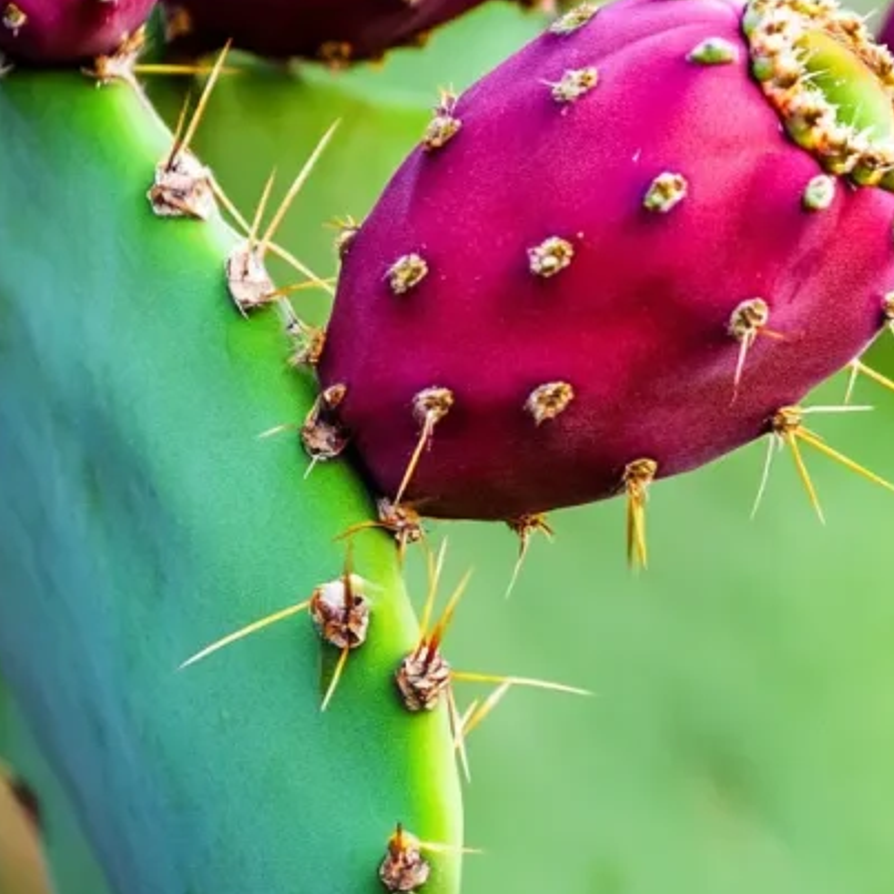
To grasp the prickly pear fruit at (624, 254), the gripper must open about 4.1 cm.
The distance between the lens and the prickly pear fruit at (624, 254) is 30.8 cm.
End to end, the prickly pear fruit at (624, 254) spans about 6.3 cm.
